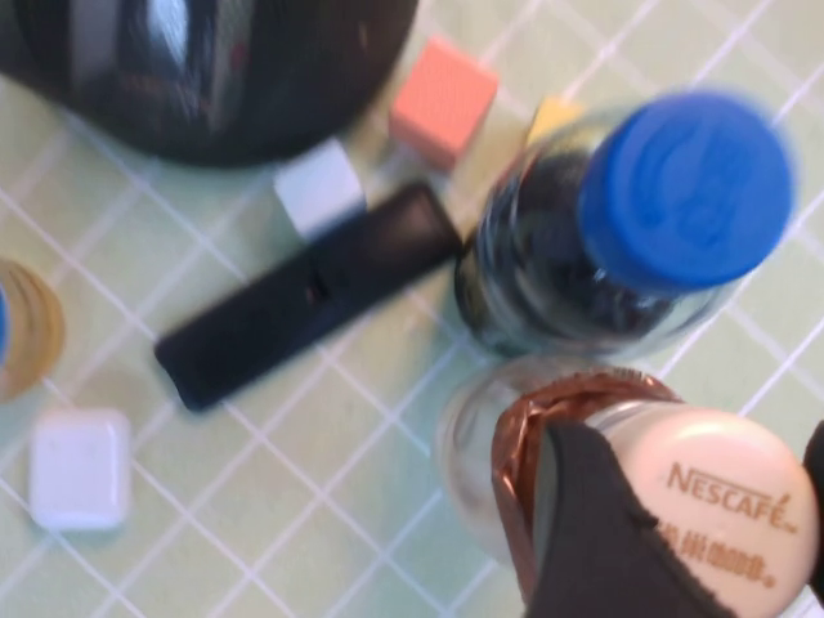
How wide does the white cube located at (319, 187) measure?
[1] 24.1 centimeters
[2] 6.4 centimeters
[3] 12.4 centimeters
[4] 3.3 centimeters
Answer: [4] 3.3 centimeters
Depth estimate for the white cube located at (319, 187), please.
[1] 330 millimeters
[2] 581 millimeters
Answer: [1] 330 millimeters
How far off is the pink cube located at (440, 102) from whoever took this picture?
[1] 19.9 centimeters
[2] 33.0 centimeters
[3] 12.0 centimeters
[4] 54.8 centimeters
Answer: [2] 33.0 centimeters
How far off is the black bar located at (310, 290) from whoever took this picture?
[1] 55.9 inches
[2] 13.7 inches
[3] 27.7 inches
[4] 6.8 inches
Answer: [2] 13.7 inches
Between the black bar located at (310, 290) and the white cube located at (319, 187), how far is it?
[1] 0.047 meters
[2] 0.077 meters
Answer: [1] 0.047 meters
